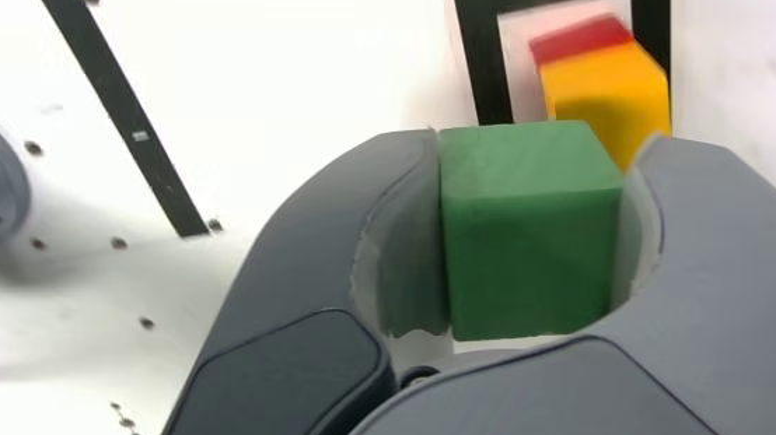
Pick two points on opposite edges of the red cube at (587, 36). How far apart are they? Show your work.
True size ≈ 4.2 cm
Edge pixels: (531, 52), (624, 26)
Apparent size = √((624 − 531)² + (52 − 26)²) = 97 px
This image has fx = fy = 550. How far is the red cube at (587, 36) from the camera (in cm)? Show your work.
Depth = focal length × true size ÷ apparent size = 550 × 4.2 ÷ 97 = 23.8 cm
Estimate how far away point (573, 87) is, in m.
0.19
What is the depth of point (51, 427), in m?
0.42
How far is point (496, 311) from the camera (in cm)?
11.9
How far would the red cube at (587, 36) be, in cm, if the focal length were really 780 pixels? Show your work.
Depth = focal length × true size ÷ apparent size = 780 × 4.2 ÷ 97 = 33.8 cm
